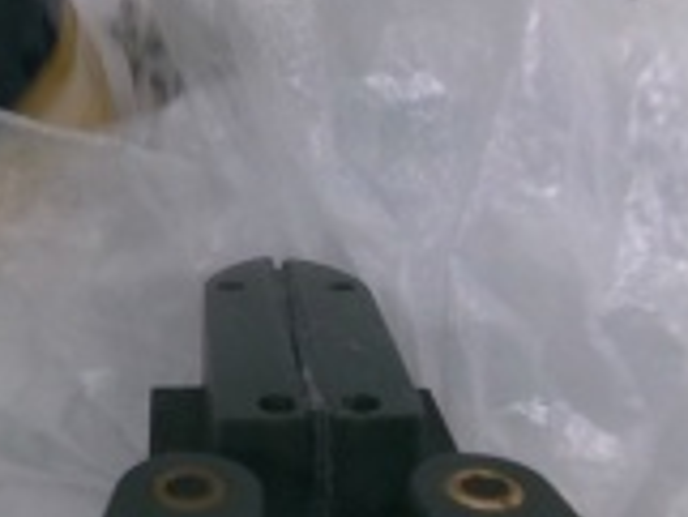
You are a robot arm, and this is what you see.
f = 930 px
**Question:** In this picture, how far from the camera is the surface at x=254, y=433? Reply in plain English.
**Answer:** From the viewpoint of this photo, the surface at x=254, y=433 is 3.1 in away.

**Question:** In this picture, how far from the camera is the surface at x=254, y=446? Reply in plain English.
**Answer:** From the viewpoint of this photo, the surface at x=254, y=446 is 3.1 in away.

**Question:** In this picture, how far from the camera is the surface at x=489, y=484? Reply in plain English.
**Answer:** From the viewpoint of this photo, the surface at x=489, y=484 is 2.9 in away.

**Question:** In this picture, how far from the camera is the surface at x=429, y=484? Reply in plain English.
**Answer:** From the viewpoint of this photo, the surface at x=429, y=484 is 2.8 in away.

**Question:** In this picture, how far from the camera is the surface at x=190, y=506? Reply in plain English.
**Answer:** From the viewpoint of this photo, the surface at x=190, y=506 is 2.6 in away.

